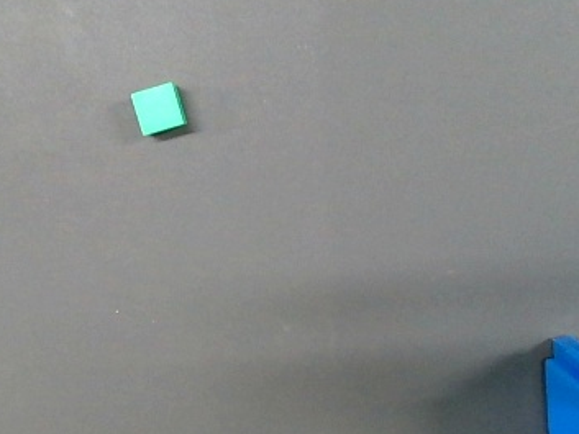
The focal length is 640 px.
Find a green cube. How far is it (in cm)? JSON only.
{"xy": [156, 105], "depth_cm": 51.7}
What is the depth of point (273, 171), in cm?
55.9
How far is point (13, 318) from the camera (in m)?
0.60
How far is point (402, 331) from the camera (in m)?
0.59
